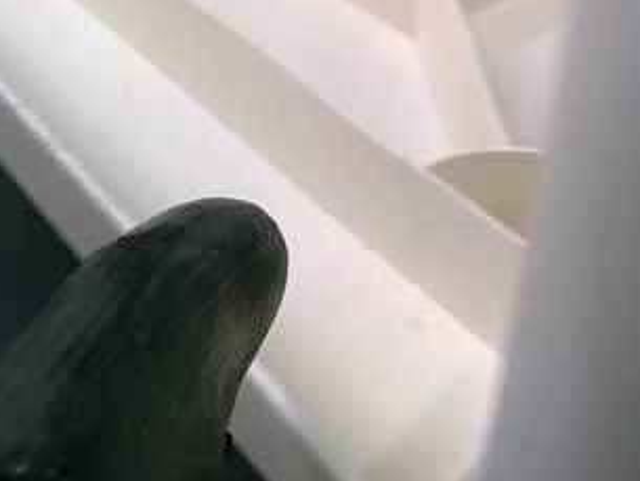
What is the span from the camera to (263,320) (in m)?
0.092

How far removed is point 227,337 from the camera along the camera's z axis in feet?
0.265

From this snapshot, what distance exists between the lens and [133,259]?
0.266 ft

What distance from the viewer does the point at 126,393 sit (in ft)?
0.221

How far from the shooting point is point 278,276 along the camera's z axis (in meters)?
0.095

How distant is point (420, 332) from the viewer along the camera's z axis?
5.14 inches

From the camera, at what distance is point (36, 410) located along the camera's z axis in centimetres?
6.4

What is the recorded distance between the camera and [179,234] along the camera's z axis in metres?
0.086
